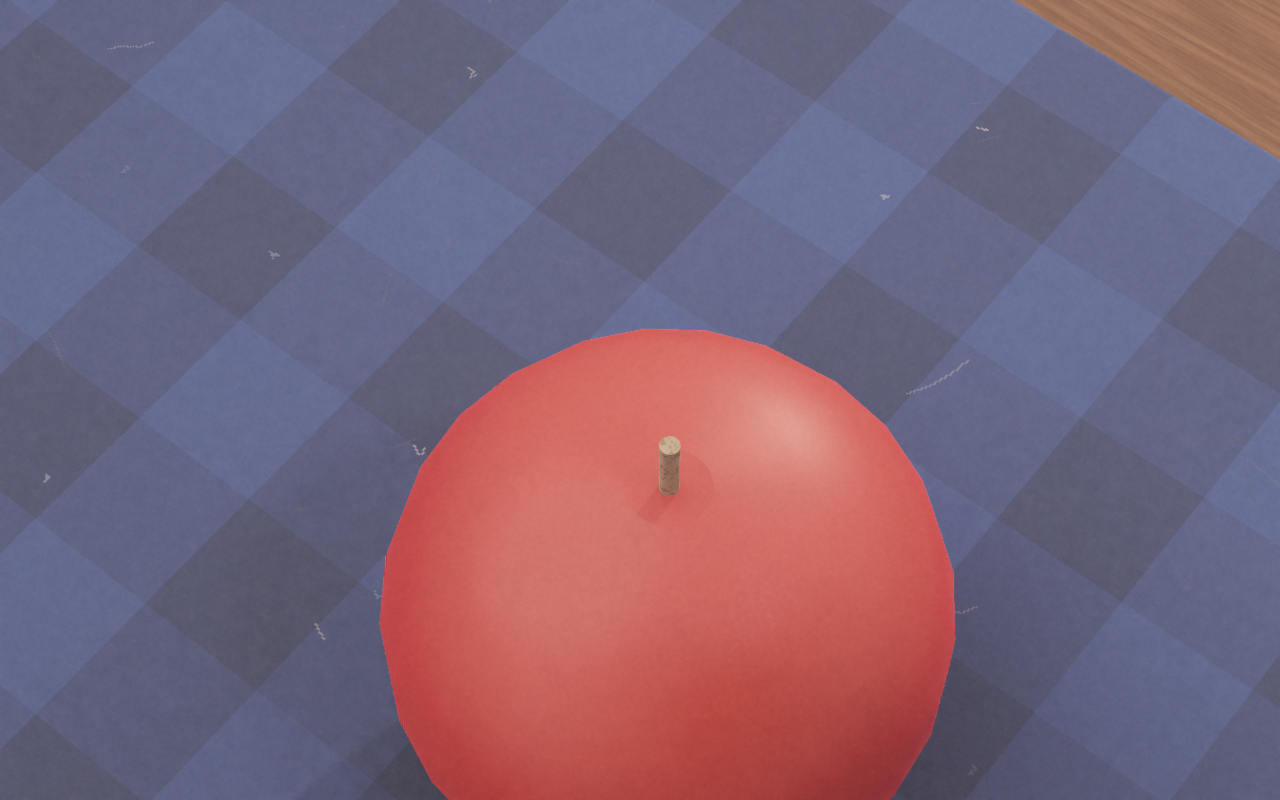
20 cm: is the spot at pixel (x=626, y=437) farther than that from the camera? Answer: Yes.
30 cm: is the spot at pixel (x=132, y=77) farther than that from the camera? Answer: Yes.
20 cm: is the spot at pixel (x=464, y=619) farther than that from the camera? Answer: Yes.
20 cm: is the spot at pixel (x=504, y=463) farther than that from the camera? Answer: Yes.
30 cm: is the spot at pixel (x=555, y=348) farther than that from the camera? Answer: Yes.
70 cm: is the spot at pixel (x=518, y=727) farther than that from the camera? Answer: No.
